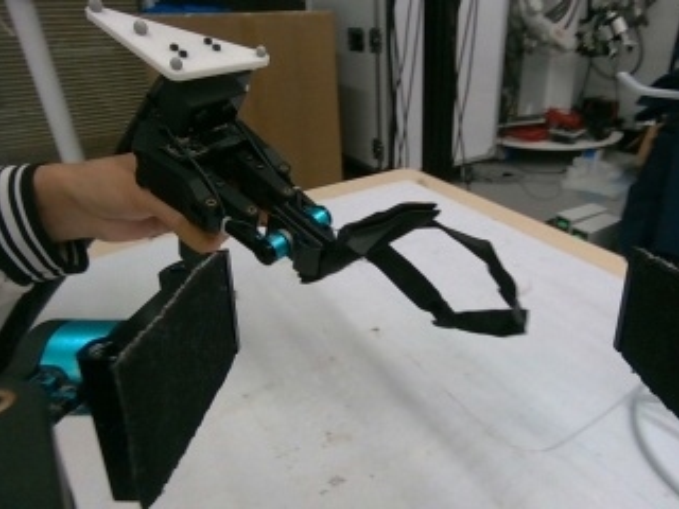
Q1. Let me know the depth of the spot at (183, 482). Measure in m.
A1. 0.28m

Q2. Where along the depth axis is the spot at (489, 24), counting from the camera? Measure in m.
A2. 2.26m

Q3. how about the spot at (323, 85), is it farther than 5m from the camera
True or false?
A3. False

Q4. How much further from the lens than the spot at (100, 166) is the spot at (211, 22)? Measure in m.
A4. 1.43m

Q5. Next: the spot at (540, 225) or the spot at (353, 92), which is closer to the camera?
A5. The spot at (540, 225)

